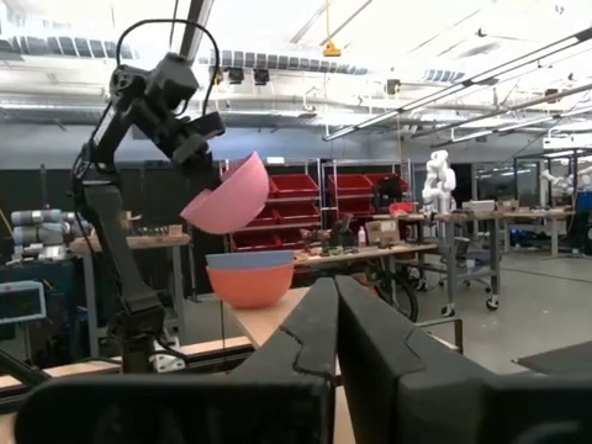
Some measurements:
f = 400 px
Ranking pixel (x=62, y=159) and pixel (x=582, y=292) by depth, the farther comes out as pixel (x=62, y=159).
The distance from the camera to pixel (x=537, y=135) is 5.6 m.
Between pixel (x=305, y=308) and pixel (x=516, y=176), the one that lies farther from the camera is pixel (x=516, y=176).
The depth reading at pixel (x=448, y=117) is 5.5 m.
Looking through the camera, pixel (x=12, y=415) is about 0.6 m away.
